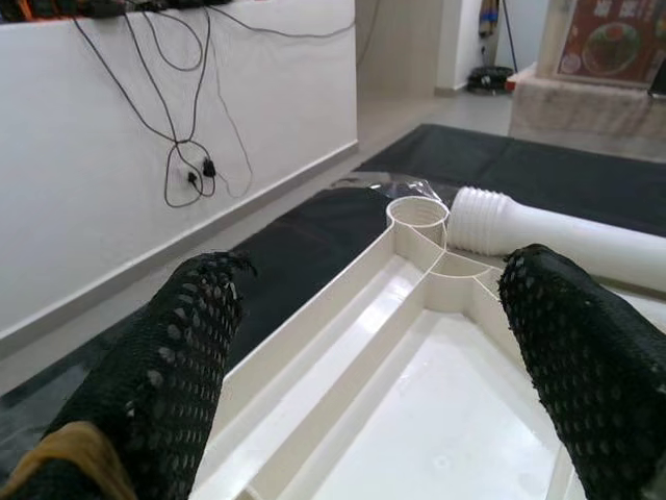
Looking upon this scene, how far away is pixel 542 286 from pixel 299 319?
21.8 cm

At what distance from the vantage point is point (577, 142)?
82.3 centimetres

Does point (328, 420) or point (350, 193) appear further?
point (350, 193)

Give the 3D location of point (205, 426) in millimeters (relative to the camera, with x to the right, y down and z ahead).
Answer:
(-23, 32, 75)

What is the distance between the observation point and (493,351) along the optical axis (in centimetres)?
28.0

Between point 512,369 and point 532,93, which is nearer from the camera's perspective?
point 512,369

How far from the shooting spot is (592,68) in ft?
2.630

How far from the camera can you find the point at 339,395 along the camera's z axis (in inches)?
9.53

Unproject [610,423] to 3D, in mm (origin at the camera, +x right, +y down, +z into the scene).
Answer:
(42, 26, 63)

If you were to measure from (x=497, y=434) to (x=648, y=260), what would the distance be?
156mm

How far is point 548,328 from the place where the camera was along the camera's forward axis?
3.03 inches

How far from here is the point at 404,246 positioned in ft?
1.202

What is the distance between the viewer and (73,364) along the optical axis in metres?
0.294

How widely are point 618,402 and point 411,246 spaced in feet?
0.986

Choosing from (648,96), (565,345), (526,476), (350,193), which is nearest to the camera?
(565,345)

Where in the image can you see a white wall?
(201, 135)

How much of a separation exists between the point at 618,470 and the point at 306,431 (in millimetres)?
179

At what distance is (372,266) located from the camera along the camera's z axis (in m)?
0.346
